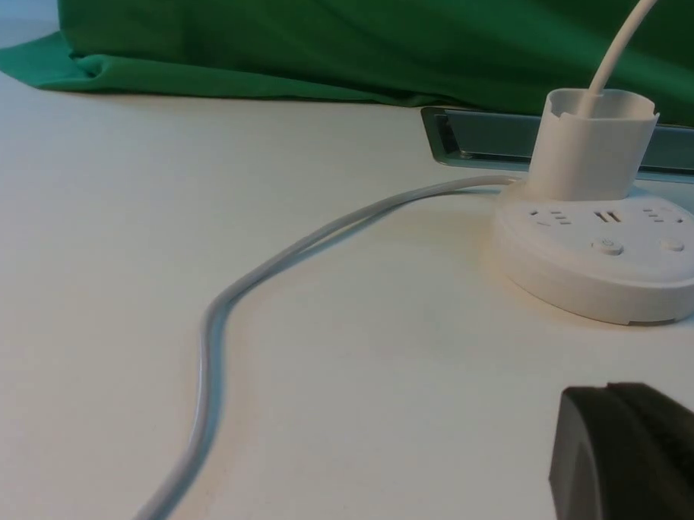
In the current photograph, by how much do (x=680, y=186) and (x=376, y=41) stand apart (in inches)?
10.89

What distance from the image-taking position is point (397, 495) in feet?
0.902

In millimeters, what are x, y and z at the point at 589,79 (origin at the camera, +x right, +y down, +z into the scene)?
(212, -159, 605)

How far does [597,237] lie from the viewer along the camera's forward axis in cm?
39.4

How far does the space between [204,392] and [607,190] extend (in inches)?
10.79

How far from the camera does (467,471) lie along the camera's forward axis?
0.288m

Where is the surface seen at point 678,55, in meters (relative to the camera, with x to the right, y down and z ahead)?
(0.289, -0.179, 0.602)

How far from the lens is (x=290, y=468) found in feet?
0.925

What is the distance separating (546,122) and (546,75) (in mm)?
219

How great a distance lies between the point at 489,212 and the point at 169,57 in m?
0.324

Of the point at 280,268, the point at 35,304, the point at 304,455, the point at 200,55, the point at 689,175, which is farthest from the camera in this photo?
the point at 200,55

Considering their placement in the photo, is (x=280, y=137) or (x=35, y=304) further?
(x=280, y=137)

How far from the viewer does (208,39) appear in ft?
1.977

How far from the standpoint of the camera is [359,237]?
433 mm

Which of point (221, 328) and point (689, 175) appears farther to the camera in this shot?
point (689, 175)

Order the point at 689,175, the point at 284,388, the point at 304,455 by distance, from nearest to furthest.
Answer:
1. the point at 304,455
2. the point at 284,388
3. the point at 689,175

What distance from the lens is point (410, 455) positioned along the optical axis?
29.2 centimetres

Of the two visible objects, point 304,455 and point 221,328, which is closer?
point 304,455

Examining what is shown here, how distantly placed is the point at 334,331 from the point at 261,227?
0.355ft

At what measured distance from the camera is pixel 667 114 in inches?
24.28

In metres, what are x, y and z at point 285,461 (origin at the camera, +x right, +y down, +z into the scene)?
(-0.026, 0.084, 0.285)

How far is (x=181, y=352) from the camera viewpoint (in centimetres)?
33.3

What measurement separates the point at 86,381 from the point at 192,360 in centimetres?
4.8
